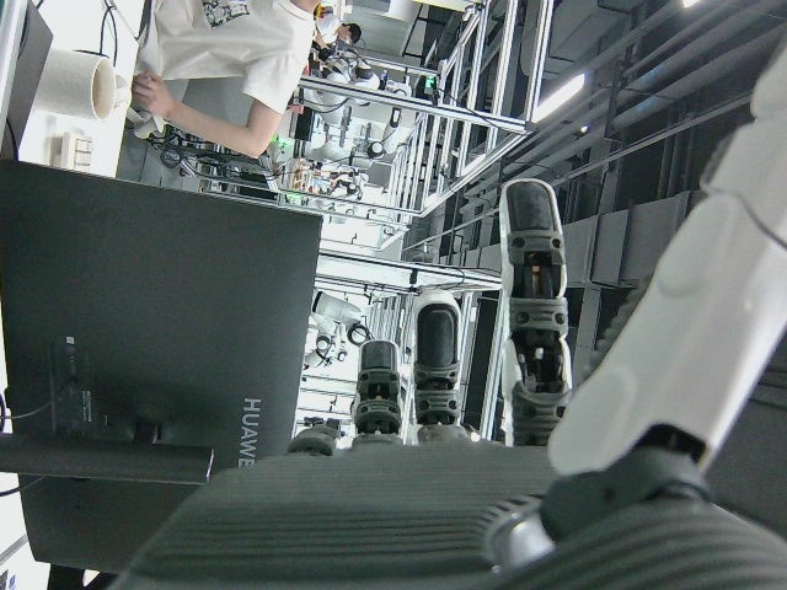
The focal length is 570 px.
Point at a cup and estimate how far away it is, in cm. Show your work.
Location: (80, 85)
Edge pixels: (79, 116), (90, 55)
Size in the image = √((90 - 79)² + (116 - 55)²) = 62 px
Physical size ≈ 8.3 cm
Distance from the camera = focal length × physical size / size in the image = 570 × 8.3 / 62 = 76.3 cm
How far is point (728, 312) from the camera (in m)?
0.07
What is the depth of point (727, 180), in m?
0.08
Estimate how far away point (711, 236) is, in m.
0.07
